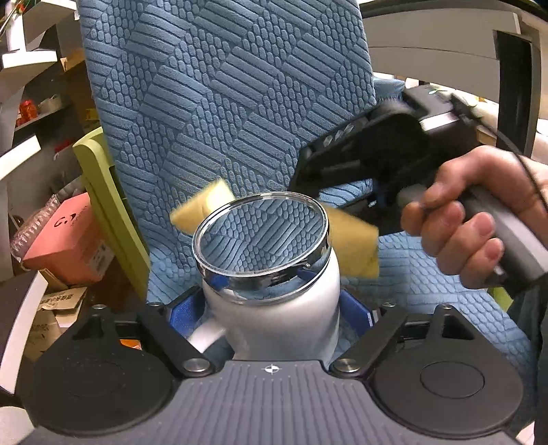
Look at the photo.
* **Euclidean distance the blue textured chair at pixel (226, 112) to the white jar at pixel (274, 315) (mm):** 228
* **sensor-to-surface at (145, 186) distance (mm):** 270
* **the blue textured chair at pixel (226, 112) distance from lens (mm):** 258
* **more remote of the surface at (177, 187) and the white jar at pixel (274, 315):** surface at (177, 187)
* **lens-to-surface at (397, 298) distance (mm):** 214
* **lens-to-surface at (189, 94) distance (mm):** 234
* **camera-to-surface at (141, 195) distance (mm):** 274
